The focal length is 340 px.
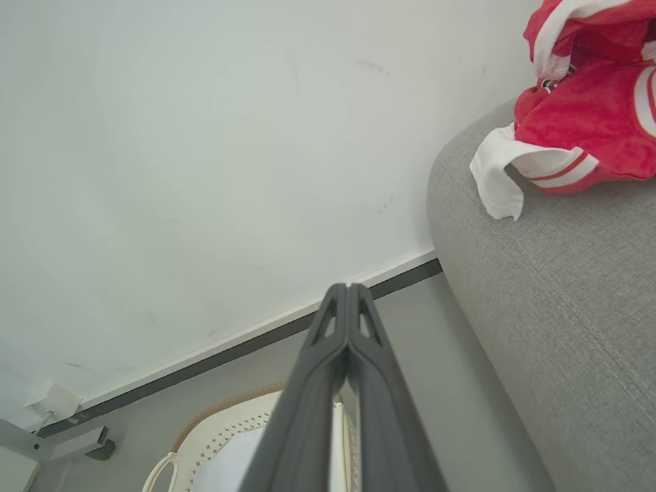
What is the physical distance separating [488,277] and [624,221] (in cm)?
11.0

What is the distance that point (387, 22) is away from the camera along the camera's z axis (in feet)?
1.564

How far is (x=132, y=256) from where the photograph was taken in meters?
0.662

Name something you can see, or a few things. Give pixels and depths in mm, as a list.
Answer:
- seat (598, 329): 177 mm

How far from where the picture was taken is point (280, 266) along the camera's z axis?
69.3cm

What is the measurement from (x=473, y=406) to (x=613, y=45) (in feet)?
1.536

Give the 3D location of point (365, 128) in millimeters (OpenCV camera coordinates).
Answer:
(62, -191, 555)

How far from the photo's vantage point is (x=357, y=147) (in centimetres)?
57.0

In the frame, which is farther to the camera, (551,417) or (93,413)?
(93,413)

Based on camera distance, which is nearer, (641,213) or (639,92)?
(641,213)

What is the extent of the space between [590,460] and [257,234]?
58.0 cm

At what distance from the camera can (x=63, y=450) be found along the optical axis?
2.502ft

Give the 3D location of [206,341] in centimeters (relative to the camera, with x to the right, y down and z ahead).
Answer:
(-29.3, 22.9, 80.0)

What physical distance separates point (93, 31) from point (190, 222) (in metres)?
0.299

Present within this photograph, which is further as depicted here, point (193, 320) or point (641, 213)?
point (193, 320)

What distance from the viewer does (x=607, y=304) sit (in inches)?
7.02

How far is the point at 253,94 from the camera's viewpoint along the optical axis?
522 millimetres

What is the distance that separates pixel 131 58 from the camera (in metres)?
0.489
